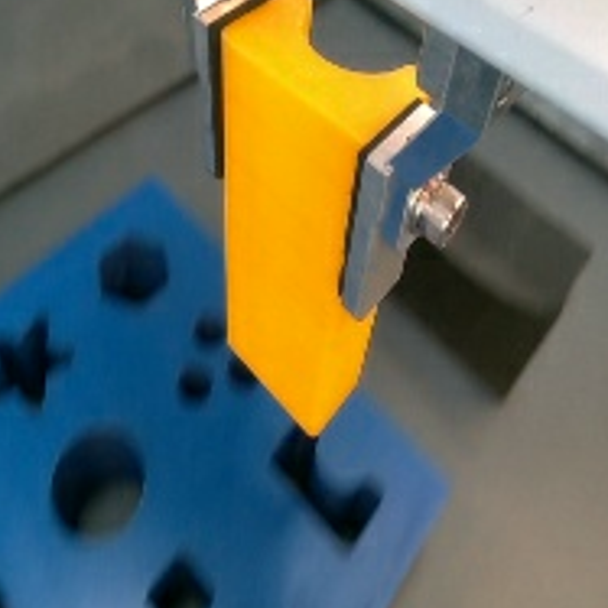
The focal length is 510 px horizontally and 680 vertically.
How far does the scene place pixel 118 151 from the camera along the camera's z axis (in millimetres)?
404

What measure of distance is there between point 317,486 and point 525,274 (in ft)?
0.71

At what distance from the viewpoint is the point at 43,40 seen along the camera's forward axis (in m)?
0.37

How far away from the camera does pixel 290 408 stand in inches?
7.26

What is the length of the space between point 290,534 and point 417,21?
433 millimetres

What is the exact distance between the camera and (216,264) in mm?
298

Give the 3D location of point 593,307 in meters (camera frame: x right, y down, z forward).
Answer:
(0.214, 0.002, 0.393)

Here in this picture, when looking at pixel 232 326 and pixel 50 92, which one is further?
pixel 50 92

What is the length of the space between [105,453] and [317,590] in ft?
0.39

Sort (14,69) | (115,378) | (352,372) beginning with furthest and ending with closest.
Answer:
(14,69) → (115,378) → (352,372)

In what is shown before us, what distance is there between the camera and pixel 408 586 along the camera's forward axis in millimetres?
277

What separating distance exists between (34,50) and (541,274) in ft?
1.30

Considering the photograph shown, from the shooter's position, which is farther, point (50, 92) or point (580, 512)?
point (50, 92)

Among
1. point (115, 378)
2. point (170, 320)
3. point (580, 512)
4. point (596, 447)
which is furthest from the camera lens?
point (596, 447)

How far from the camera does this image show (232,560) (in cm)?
22.1

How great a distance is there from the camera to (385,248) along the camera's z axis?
0.12m

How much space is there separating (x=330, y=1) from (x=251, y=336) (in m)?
0.45

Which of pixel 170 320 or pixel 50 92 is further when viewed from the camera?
pixel 50 92

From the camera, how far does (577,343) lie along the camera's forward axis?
1.228 ft

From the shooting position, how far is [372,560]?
9.06 inches

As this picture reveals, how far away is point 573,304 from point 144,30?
0.38 m

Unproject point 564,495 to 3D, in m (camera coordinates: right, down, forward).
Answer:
(0.156, 0.087, 0.316)

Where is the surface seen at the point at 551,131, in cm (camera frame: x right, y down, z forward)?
(22.3, -11.7, 48.0)
